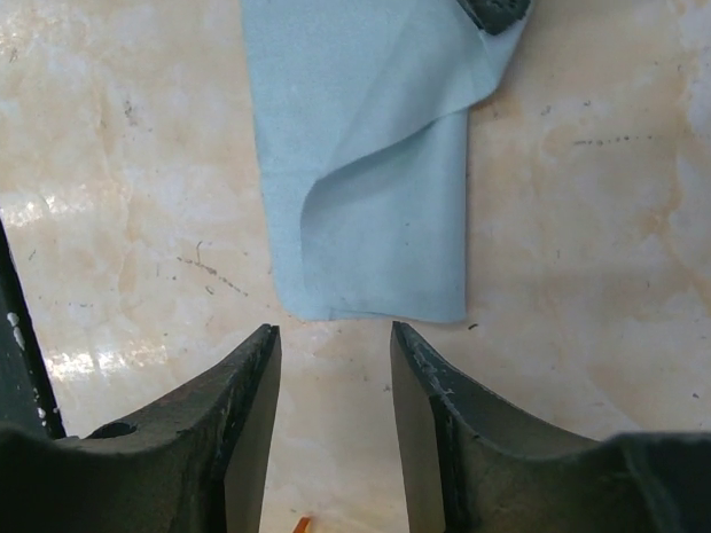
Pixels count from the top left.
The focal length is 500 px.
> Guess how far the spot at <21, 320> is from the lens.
21.9 centimeters
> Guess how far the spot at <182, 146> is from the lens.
18.4 centimeters
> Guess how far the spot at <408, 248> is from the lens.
17.2 centimeters
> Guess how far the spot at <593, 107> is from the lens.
15.0 centimeters
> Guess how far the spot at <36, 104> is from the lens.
19.5 centimeters
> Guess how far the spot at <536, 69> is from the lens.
15.2 centimeters
